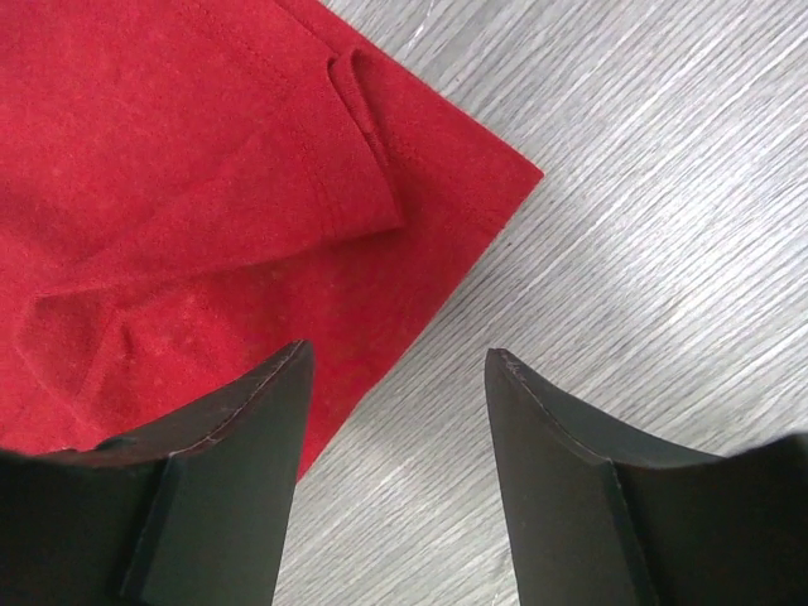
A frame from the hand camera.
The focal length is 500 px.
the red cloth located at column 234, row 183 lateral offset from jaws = left 5.9 cm
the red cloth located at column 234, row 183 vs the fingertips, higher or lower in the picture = higher
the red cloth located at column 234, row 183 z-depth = 17.6 cm
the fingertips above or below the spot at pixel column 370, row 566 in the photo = above
